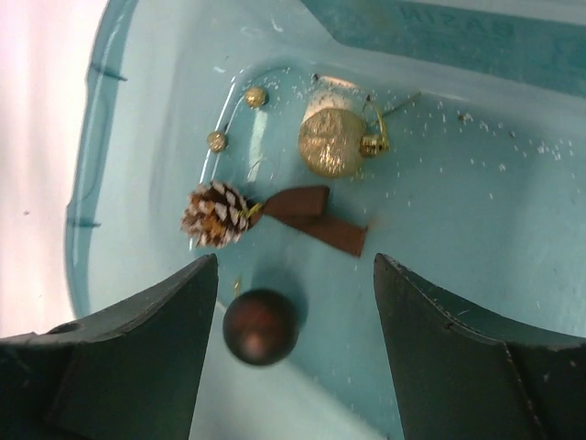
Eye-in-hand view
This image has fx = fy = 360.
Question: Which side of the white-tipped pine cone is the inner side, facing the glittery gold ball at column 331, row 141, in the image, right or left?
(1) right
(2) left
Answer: 1

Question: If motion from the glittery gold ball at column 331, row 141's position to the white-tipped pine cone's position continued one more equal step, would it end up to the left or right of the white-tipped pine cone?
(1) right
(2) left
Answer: 2

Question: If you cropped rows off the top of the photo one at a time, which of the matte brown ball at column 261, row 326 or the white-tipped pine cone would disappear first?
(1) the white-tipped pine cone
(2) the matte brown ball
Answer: 1

